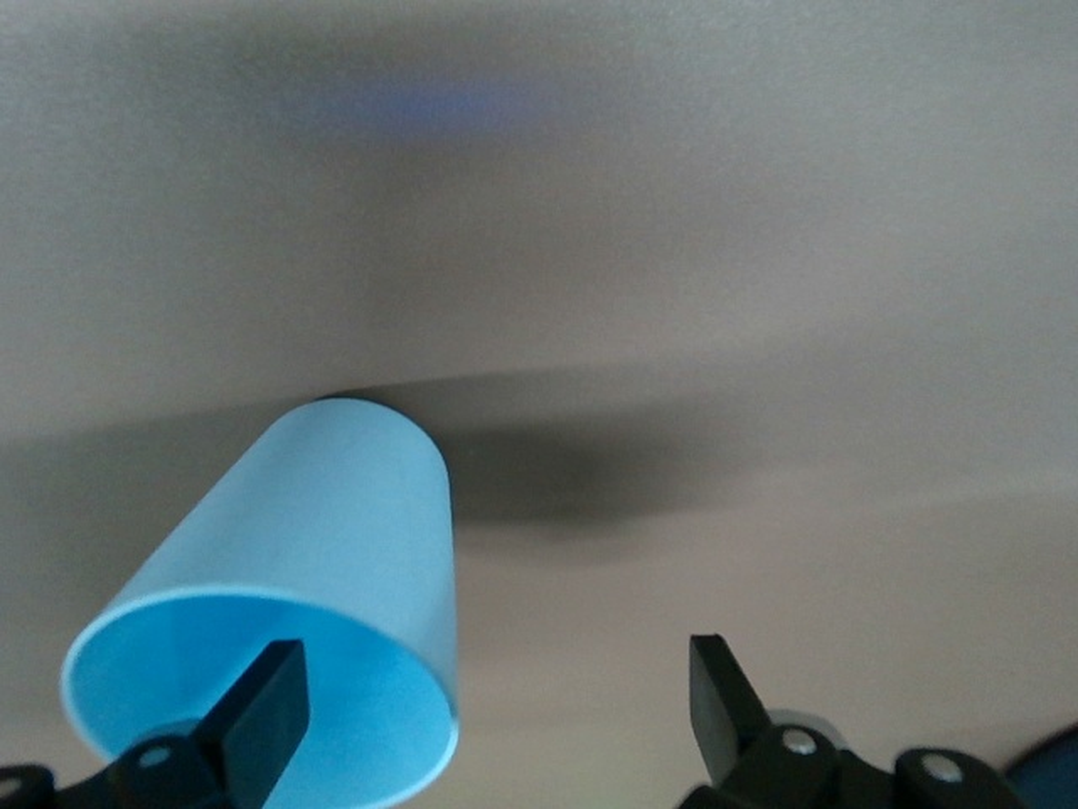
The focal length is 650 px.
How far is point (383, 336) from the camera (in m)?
0.179
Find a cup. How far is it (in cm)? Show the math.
Location: (320, 557)
Endpoints: (110, 603), (455, 603)
Size in the image = 455 - 110 = 345 px
Real size ~ 6.8 cm
Depth = focal length * real size / size in the image = 650 * 6.8 / 345 = 12.8 cm
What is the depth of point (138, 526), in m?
0.213
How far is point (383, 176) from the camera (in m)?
0.156
